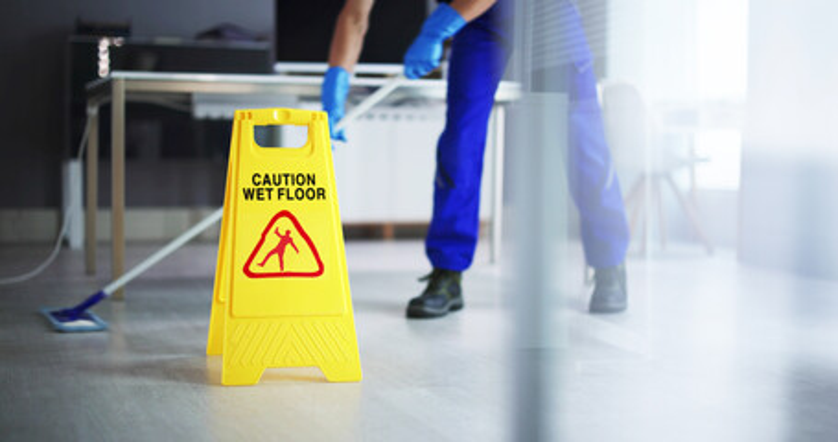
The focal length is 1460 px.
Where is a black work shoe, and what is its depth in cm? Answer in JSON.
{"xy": [437, 295], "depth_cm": 440.3}
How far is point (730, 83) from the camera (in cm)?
261.6
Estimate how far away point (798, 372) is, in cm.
266.0
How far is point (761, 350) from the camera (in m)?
2.672
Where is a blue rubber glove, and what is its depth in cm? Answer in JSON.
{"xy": [336, 98], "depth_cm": 453.4}
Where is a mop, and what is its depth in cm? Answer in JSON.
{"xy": [96, 323], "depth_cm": 410.3}
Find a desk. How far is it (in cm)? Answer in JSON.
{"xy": [240, 87], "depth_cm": 477.8}
